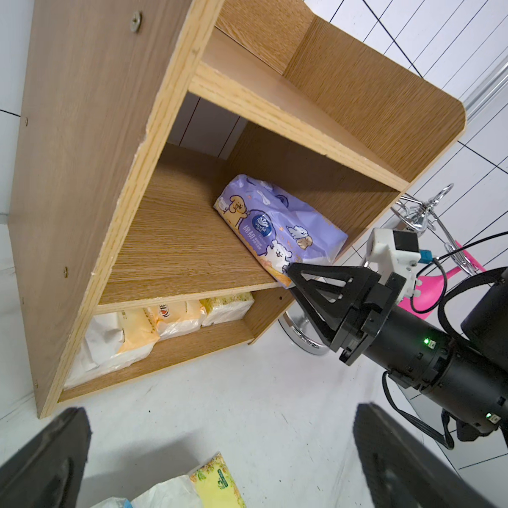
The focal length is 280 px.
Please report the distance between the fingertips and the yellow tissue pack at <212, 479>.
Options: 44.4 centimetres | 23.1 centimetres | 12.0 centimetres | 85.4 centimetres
23.1 centimetres
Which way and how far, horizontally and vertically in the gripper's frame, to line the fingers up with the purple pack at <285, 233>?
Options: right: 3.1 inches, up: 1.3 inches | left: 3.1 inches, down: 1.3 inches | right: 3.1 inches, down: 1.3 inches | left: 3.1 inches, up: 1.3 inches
right: 3.1 inches, down: 1.3 inches
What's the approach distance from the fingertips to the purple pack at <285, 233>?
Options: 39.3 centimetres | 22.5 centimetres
22.5 centimetres
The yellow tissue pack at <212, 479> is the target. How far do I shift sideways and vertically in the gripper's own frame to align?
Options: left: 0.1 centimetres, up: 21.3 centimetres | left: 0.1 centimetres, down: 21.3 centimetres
left: 0.1 centimetres, down: 21.3 centimetres
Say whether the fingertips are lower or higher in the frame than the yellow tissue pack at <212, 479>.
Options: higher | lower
higher
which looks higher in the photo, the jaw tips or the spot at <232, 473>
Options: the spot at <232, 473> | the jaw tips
the jaw tips
